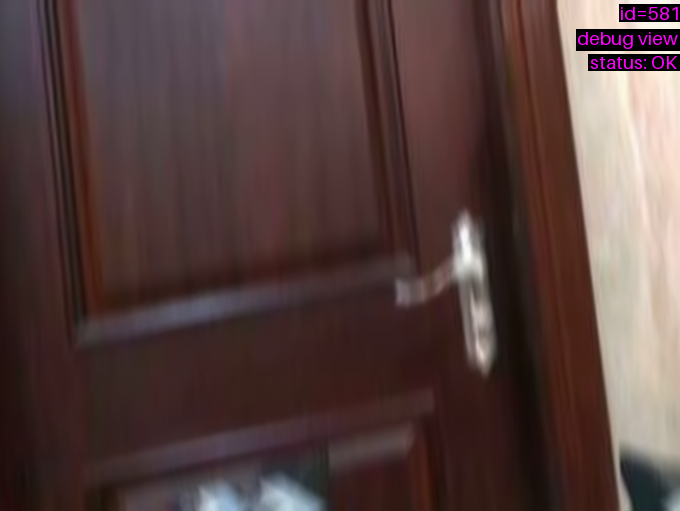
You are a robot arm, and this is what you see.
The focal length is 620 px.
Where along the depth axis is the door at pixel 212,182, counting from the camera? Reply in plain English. In this image, the depth of the door at pixel 212,182 is roughly 84.6 cm.
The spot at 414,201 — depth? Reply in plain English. The spot at 414,201 sits 81.6 cm from the camera.
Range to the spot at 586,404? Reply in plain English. From the viewpoint of this photo, the spot at 586,404 is 66.6 cm away.
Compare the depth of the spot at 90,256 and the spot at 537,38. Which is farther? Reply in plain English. Comparing the spot at 90,256 with the spot at 537,38, the object at greater depth is the spot at 90,256.
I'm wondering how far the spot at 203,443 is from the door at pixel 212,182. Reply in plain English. The 3D distance between the door at pixel 212,182 and the spot at 203,443 comes to 25.4 cm.
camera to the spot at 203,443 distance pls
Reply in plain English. The distance between the camera and the spot at 203,443 comes out to 82.9 cm.
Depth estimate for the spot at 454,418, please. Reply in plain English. The distance from the camera to the spot at 454,418 is 79.5 cm.
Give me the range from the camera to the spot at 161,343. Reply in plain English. Judging by eye, the spot at 161,343 is 84.1 cm from the camera.
